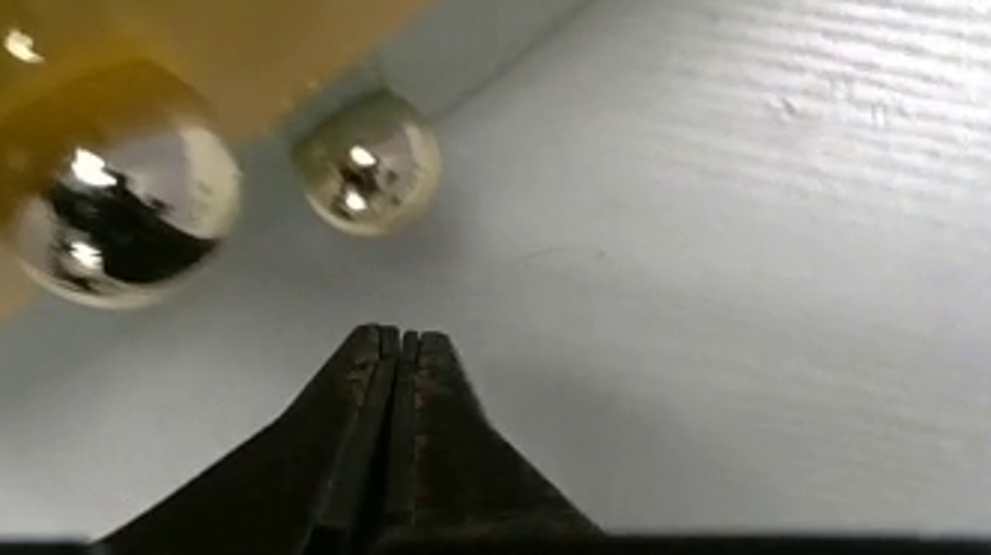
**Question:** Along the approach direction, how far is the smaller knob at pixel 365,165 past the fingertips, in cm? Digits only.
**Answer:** 3.9

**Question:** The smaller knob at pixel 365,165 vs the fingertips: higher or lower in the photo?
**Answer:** higher

